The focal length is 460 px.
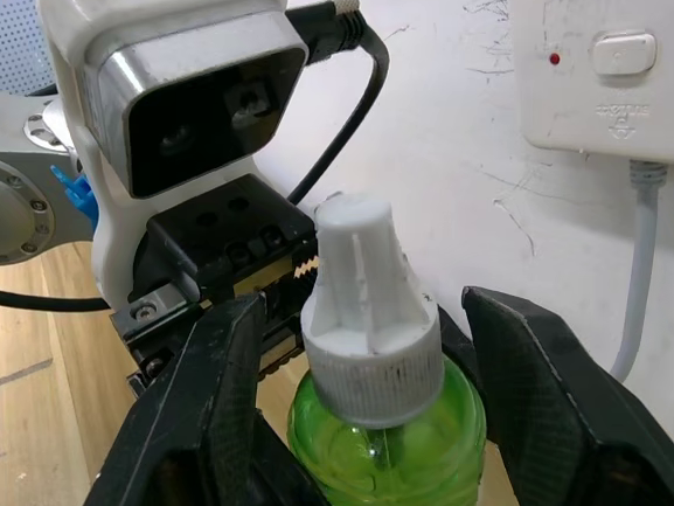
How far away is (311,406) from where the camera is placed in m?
0.09

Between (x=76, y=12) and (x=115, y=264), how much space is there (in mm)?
73

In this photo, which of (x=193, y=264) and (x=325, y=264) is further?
(x=193, y=264)

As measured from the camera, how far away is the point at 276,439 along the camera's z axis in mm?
92

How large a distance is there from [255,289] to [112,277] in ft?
0.15

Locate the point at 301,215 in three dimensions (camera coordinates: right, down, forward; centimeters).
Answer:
(-1.0, -1.0, 12.8)

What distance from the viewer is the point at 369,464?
3.55 inches

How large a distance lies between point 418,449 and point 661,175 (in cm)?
14.9

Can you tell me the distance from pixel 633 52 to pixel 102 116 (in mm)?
154

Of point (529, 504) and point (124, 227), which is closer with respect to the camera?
point (529, 504)

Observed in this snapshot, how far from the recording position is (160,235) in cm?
12.0

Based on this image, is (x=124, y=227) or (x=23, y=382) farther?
(x=23, y=382)

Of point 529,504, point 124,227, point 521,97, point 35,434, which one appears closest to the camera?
point 529,504

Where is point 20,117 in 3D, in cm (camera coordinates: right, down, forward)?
(-11.7, -5.0, 16.5)

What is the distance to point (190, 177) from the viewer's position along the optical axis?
0.11 m

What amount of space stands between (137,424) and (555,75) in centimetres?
17.8

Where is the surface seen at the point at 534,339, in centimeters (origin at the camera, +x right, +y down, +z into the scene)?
(3.3, 1.5, 7.7)

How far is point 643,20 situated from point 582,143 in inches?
1.81

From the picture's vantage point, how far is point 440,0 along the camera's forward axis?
24.3cm

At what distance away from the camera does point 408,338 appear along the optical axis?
7.8 centimetres

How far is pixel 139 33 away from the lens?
0.08m

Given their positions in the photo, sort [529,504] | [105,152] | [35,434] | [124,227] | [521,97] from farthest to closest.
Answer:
[35,434] → [521,97] → [124,227] → [105,152] → [529,504]

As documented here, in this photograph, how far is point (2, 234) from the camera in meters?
0.17
